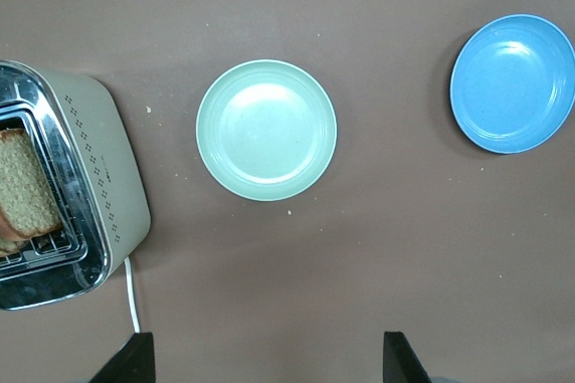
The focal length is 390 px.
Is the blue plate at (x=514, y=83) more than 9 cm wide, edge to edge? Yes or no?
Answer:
Yes.
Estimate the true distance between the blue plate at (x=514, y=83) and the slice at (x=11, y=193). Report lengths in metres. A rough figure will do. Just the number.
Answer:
0.66
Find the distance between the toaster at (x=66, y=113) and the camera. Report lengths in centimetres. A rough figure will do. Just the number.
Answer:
39
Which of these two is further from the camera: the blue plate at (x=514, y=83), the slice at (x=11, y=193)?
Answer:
blue plate
